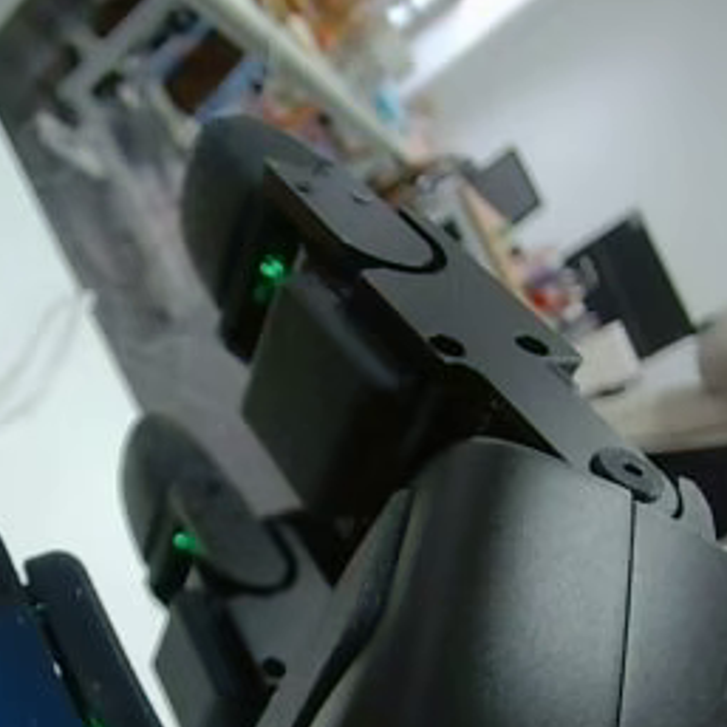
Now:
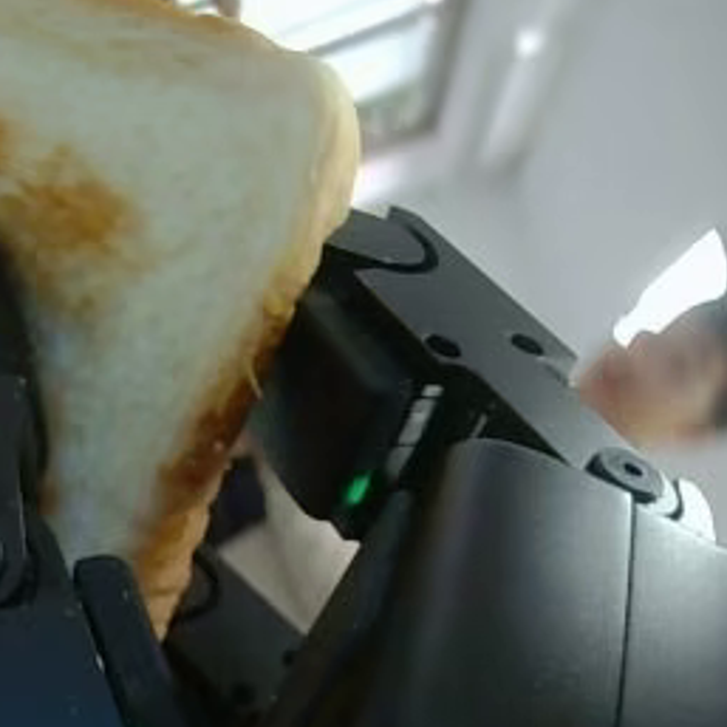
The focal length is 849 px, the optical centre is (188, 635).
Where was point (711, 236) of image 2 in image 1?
out of view
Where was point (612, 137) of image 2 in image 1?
out of view
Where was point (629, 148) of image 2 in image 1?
out of view
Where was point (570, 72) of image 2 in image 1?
out of view
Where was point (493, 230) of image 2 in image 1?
out of view
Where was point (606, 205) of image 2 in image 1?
out of view
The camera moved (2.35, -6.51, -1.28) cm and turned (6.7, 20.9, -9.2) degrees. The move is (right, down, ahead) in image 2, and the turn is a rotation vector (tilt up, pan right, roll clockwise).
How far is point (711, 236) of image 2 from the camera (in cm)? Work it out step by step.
Same point in image 1: out of view, so can't triangulate
Depth by eye ≈ 267.7 cm
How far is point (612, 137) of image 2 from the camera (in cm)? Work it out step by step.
Same point in image 1: out of view, so can't triangulate
Depth by eye ≈ 289.0 cm
